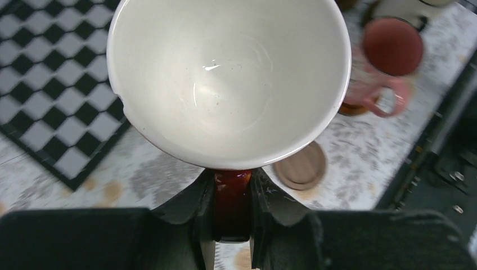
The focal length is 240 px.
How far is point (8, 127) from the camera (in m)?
0.376
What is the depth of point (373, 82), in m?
0.326
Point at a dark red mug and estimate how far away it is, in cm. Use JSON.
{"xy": [228, 79], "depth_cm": 15.0}
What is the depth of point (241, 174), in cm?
11.8
